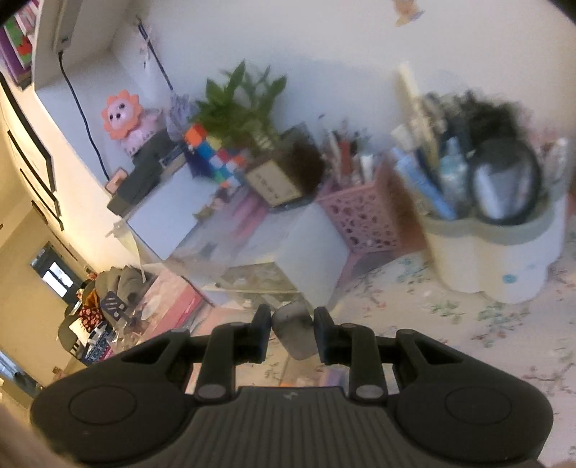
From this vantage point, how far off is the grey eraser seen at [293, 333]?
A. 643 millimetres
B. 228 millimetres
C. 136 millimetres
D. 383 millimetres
C
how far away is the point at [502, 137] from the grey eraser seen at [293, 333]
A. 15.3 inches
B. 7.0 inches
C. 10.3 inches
B
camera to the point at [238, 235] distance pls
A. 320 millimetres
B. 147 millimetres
A
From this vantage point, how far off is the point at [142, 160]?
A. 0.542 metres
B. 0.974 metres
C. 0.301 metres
C
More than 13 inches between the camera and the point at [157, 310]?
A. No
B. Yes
B
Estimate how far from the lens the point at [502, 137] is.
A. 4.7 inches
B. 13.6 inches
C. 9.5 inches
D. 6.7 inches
A
